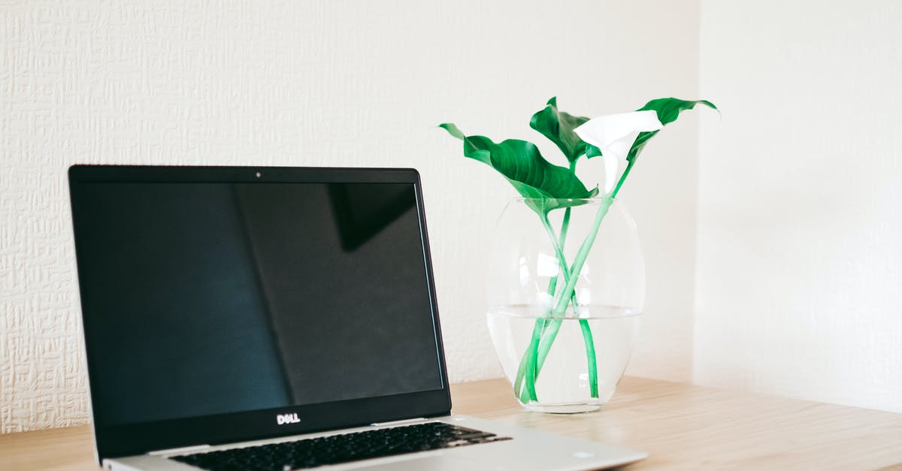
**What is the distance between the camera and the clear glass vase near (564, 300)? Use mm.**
1139 millimeters.

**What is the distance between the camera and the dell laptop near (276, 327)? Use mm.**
1032 millimeters.

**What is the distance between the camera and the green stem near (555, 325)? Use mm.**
1142 millimeters.

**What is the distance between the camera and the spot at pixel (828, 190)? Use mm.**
1450 millimeters.

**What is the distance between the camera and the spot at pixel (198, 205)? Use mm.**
1016 millimeters.

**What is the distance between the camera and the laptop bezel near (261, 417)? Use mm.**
999 millimeters.

